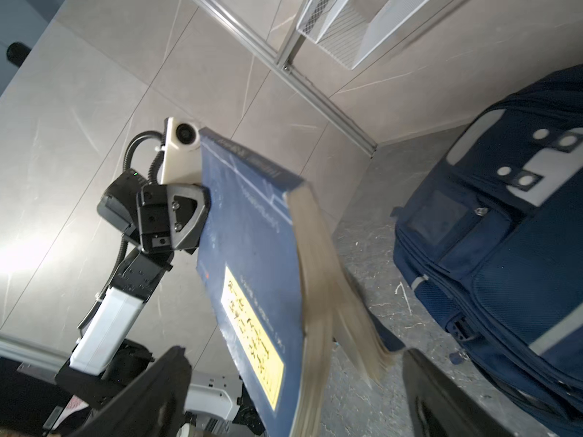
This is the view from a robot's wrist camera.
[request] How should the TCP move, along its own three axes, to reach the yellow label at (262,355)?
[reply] 0.020 meters to the left, 0.028 meters down, 0.021 meters forward
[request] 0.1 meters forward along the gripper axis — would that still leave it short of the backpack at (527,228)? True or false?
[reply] true
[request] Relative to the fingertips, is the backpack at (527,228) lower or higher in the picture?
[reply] higher
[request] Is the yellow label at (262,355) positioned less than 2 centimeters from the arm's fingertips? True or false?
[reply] false
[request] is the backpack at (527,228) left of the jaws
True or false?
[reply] false
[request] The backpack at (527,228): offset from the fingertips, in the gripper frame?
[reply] 0.265 meters to the right, 0.050 meters down, 0.191 meters forward
